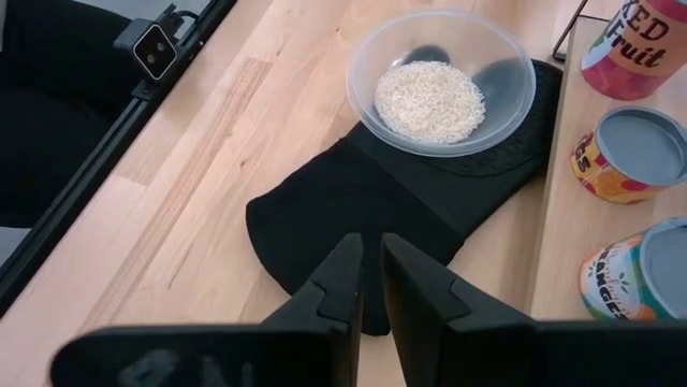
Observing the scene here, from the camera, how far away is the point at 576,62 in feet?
1.033

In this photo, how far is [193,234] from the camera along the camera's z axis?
31.4 centimetres

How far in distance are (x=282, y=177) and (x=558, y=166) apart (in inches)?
9.25

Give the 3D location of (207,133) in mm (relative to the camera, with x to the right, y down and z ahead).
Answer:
(-139, -61, 359)

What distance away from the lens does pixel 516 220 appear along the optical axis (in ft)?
0.984

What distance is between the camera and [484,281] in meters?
0.281

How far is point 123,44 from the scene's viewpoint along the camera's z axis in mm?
339

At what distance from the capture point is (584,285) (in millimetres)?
228

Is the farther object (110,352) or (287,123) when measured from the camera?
(287,123)

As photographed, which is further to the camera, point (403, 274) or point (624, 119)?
point (624, 119)

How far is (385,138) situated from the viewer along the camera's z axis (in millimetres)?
277

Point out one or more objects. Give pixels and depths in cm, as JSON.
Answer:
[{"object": "black mat", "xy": [354, 204], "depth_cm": 29.8}]

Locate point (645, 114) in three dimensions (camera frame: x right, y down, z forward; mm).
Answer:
(221, -57, 251)

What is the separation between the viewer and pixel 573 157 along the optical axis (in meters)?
0.270

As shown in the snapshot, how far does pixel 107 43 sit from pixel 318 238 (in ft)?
1.781

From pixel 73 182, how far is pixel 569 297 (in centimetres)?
44.0

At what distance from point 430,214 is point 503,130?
0.285 feet

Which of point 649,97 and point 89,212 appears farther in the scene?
point 89,212
